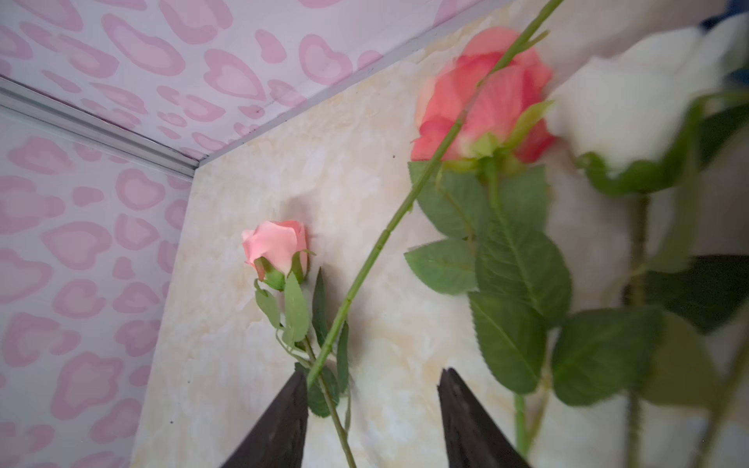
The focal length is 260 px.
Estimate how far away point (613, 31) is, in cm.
14.4
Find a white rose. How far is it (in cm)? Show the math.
Position in the image: (622, 101)
Endpoints: (637, 43), (673, 138)
Apparent size = √((673 − 637)² + (138 − 43)²) = 102 px
Real size ≈ 3.8 cm
Distance from the camera = focal length × real size / apparent size = 260 × 3.8 / 102 = 9.7 cm
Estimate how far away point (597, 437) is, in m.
0.115
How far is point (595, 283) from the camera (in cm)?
12.7
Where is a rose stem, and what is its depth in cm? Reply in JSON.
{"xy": [641, 203], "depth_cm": 12.2}
